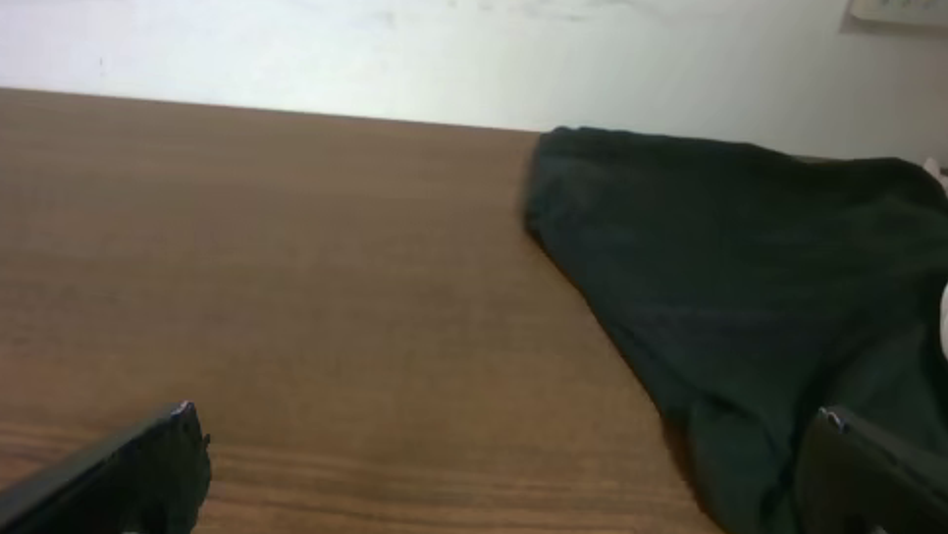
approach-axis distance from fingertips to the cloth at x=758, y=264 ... 313 millimetres
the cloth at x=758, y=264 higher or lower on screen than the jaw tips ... higher
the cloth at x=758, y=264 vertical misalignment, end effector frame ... down by 150 millimetres
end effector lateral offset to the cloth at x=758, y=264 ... right by 175 millimetres
